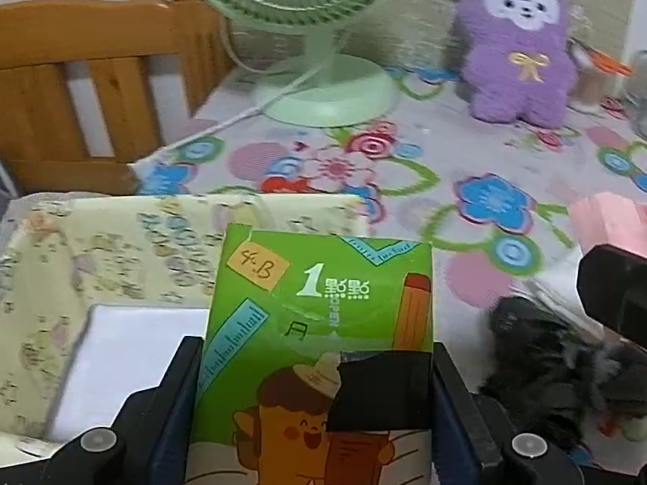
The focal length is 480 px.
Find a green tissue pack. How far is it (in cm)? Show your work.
Pixel: (315, 367)
Endpoints: (199, 374), (428, 395)
Span in pixels = √((428 - 199)² + (395 - 374)²) = 230 px
True span ≈ 4.9 cm
Distance from the camera = focal length × true span / span in pixels = 480 × 4.9 / 230 = 10.2 cm
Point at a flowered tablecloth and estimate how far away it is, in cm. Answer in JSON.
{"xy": [491, 187], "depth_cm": 41.8}
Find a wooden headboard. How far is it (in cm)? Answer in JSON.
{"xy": [28, 85], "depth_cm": 70.6}
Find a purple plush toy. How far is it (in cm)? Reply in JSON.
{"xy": [519, 45], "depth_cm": 46.6}
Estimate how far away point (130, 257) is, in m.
0.274
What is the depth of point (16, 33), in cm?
63.7
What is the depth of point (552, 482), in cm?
6.2
